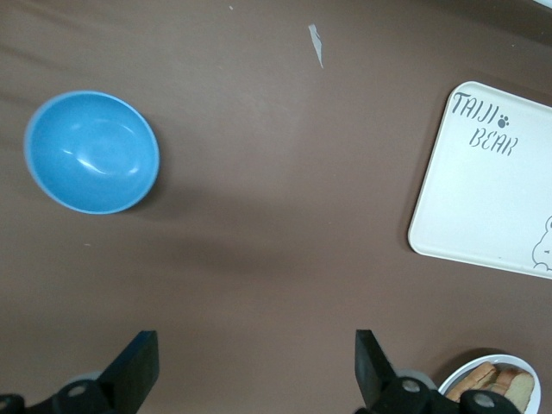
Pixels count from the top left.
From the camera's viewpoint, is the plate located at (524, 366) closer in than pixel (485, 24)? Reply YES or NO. NO.
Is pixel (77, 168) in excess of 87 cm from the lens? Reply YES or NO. NO.
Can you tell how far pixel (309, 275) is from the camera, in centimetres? I'd estimate 49.9 cm.
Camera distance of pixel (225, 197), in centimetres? Looks like 45.4 cm.
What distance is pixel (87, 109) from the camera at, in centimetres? Estimated at 37.1 cm.
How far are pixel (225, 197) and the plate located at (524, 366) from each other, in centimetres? I'd say 58.0 cm.
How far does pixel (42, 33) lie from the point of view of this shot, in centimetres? It's 37.9 cm away.
